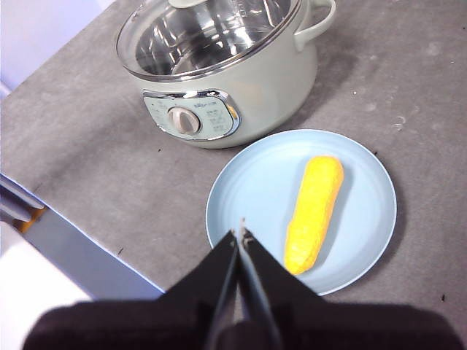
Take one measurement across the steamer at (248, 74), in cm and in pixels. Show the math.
Physical span ≈ 22.7 cm
Opposite edges: (131, 74), (315, 74)
Span in pixels = 315 - 131 = 184 px
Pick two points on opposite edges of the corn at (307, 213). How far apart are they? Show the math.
Physical span ≈ 3.6 cm
Opposite edges: (294, 210), (329, 220)
Span in pixels = sqrt((329 - 294)^2 + (220 - 210)^2) = 36 px
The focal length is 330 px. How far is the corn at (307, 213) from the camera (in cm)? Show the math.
Distance = focal length * physical span / span in pixels = 330 * 3.6 / 36 = 33.0 cm
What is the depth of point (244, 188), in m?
0.403
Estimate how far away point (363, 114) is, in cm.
42.3
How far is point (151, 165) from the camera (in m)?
0.480
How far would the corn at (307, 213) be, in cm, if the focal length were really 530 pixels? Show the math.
Distance = focal length * physical span / span in pixels = 530 * 3.6 / 36 = 53.0 cm
